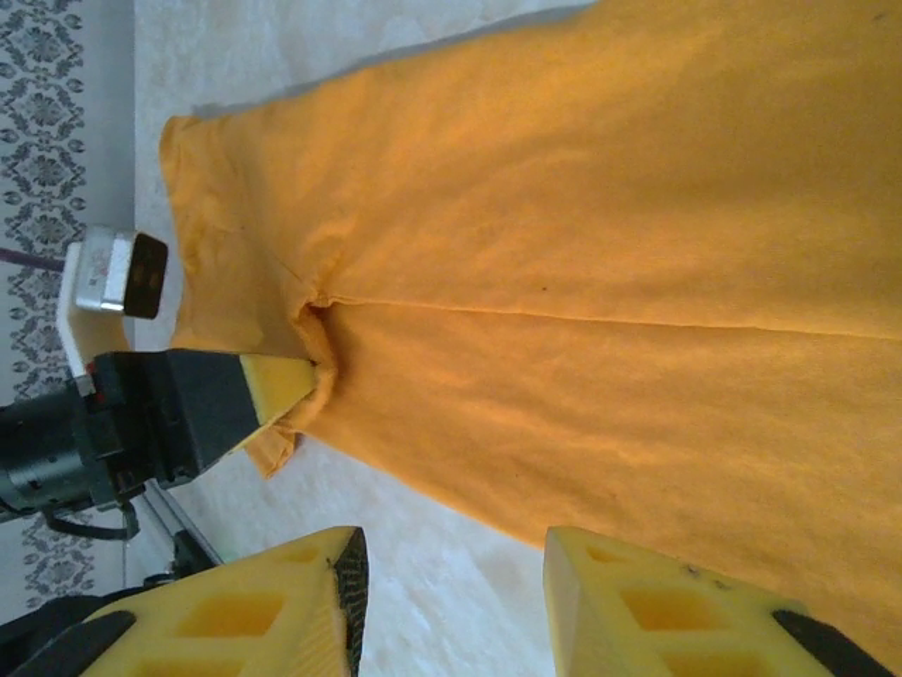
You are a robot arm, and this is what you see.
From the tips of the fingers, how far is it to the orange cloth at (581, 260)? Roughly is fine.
roughly 5 in
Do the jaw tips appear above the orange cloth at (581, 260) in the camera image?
no
